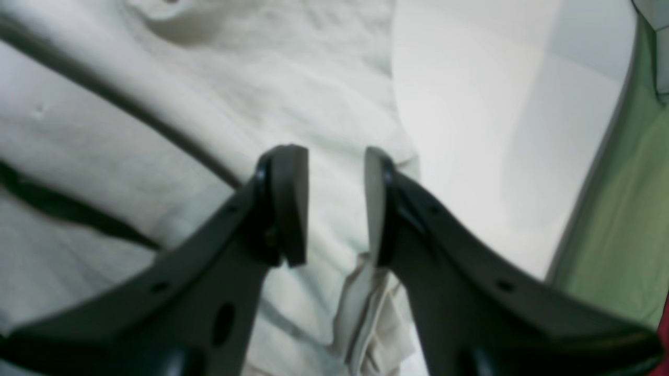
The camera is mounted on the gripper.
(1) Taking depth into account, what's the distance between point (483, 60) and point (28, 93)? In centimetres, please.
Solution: Somewhere around 29.7 centimetres.
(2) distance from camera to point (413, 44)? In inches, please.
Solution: 8.6 inches from the camera.
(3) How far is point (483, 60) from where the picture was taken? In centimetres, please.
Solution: 23.8 centimetres from the camera.
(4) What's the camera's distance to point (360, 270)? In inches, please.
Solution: 7.3 inches or so.
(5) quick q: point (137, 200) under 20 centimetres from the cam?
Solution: Yes
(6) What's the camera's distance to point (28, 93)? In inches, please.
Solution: Maybe 5.3 inches.
